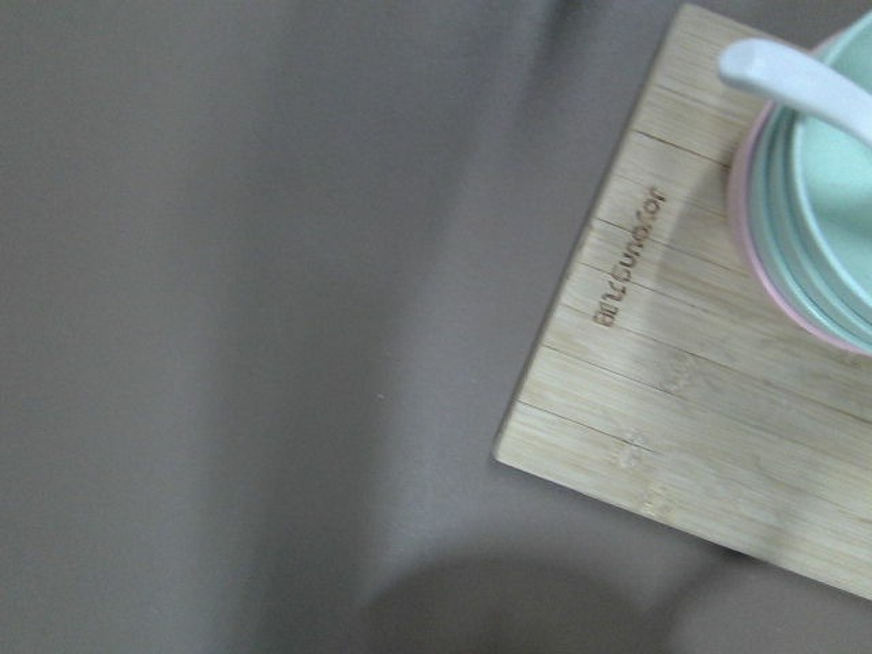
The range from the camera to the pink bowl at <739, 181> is 25.2 cm.
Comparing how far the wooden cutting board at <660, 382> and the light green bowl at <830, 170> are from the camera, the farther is the wooden cutting board.
